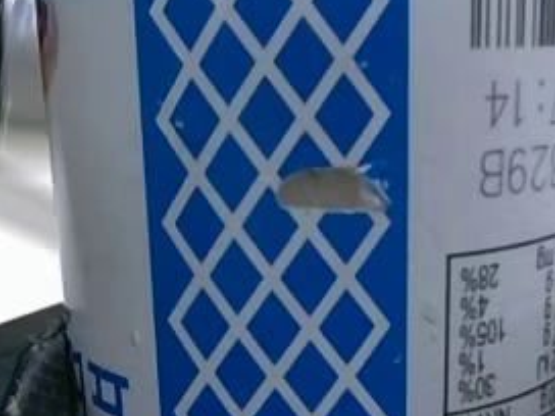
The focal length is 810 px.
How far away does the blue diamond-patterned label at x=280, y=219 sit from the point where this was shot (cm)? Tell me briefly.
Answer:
About 7 cm from the camera.
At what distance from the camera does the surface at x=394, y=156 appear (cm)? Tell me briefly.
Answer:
7 cm.
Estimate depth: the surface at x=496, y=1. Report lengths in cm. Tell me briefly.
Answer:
7 cm from the camera.
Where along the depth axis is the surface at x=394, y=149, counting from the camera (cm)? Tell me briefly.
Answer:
Maybe 7 cm.
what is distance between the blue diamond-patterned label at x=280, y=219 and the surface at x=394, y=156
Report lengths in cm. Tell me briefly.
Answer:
Best guess: 1 cm.
